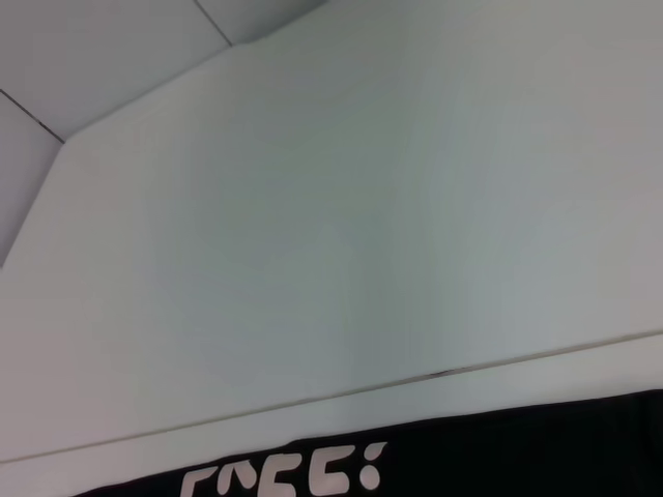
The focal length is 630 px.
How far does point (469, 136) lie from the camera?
0.53m

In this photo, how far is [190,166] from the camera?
0.79 metres

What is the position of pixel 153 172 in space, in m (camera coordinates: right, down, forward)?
(-0.246, -0.104, 0.843)

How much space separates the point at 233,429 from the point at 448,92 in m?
0.35

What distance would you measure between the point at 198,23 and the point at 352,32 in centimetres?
26.6

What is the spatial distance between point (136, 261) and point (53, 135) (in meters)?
0.50

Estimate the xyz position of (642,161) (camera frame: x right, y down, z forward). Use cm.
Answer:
(20.3, -5.9, 42.1)

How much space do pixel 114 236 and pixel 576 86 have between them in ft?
1.88

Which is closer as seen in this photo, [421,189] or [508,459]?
[508,459]

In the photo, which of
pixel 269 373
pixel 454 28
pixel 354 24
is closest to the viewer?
pixel 269 373

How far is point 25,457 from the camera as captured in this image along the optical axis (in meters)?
0.64

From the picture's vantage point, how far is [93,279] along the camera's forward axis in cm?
76.6

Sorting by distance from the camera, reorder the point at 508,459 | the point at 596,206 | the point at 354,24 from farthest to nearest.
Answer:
1. the point at 354,24
2. the point at 596,206
3. the point at 508,459

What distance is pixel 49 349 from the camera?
73.2 centimetres

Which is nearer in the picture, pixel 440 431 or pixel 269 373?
pixel 440 431

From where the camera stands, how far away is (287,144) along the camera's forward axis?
691mm

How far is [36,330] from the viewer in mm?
776

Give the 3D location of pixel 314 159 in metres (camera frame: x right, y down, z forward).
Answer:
(-0.024, -0.093, 0.643)

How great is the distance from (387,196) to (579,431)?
0.880ft

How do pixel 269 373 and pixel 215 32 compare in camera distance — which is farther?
pixel 215 32

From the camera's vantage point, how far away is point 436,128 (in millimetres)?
561

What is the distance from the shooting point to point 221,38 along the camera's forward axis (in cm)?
91.7

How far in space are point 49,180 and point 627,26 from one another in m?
0.90
